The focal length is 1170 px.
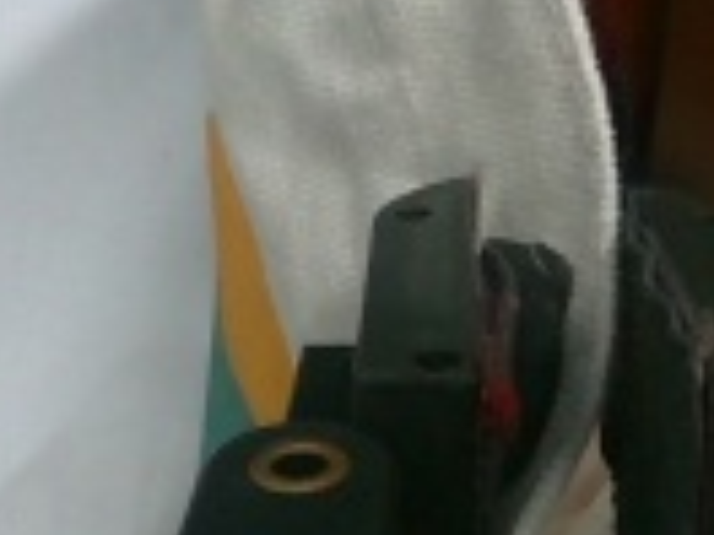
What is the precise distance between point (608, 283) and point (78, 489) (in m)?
0.17

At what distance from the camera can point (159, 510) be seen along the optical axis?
242mm

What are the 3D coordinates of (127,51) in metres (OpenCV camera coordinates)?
(-0.058, -0.056, 0.304)

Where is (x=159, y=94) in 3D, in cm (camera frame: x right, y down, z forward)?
(-4.9, -4.3, 29.6)

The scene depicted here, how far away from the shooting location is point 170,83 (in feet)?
0.97

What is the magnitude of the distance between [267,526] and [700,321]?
0.04 metres

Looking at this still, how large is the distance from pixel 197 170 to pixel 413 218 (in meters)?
0.19

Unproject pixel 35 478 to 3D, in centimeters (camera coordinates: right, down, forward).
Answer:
(-6.6, 4.4, 24.9)

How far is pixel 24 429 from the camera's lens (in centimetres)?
25.4

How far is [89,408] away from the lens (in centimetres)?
25.5

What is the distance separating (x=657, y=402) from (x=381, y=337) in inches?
0.85

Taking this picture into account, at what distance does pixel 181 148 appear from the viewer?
0.942 feet

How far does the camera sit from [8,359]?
26.3 cm

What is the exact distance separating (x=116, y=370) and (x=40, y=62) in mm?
93

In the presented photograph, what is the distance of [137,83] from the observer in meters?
0.30

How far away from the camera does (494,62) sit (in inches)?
4.11

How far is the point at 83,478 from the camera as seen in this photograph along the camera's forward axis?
0.812 feet
